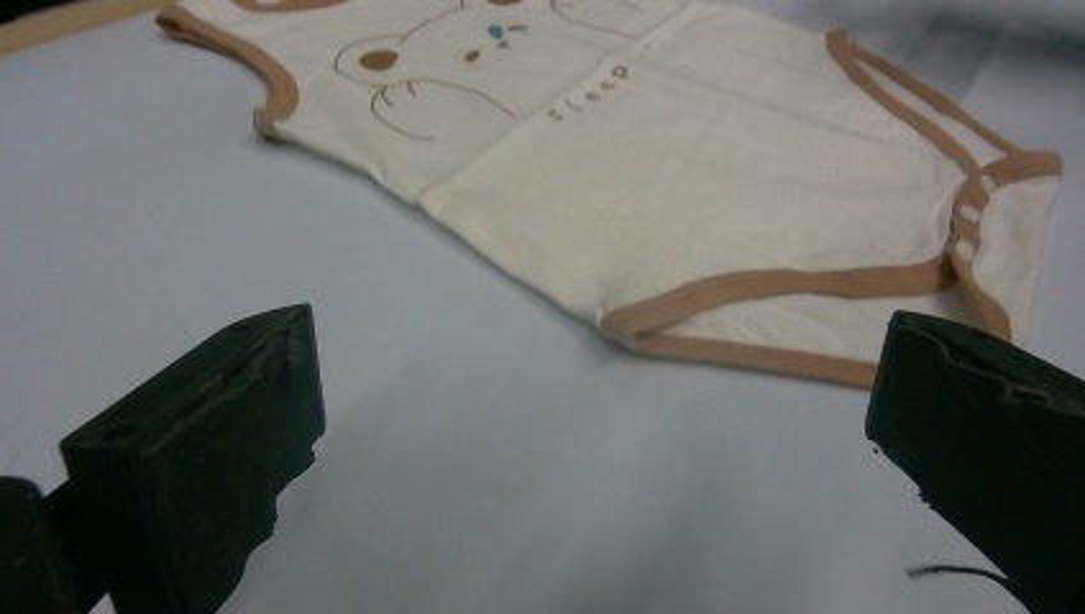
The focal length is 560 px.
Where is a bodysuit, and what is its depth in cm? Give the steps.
Pixel: (717, 167)
Opposite edges: (268, 91), (1039, 253)
Span in the image = sqrt((1039 - 268)**2 + (253 - 91)**2) = 788 px
Real span ~ 35.3 cm
Depth = focal length * real span / span in the image = 560 * 35.3 / 788 = 25.1 cm
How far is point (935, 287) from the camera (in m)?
0.21
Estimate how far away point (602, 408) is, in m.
0.17
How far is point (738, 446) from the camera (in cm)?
16.4
